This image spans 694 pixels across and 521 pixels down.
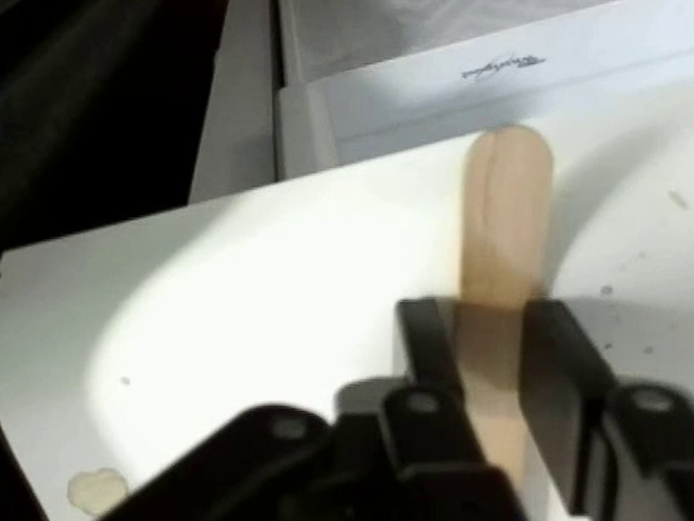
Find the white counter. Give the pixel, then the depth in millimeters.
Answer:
(286,249), 176 millimeters

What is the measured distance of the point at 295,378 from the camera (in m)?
0.180

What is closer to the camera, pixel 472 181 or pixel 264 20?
pixel 472 181

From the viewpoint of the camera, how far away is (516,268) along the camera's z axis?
172 millimetres

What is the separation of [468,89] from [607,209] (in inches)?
6.11

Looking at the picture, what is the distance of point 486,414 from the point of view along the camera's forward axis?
18.2cm

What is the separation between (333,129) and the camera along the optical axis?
318 millimetres

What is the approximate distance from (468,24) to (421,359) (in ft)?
1.105

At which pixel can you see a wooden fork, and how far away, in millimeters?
(505, 223), 170 millimeters

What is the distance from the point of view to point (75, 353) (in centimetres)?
17.5

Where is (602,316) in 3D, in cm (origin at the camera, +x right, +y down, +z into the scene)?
(4.9, 1.1, 17.9)

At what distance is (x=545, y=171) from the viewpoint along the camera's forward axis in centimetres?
16.9

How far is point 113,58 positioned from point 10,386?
0.341 metres

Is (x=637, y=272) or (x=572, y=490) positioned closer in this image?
(x=572, y=490)

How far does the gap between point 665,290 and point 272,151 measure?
0.660 feet

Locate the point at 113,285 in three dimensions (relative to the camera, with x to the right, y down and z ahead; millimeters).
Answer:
(-45, 5, 178)

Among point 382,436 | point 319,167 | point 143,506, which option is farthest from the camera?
point 319,167

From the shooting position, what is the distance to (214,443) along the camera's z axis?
0.386ft

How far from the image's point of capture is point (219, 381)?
17.9cm
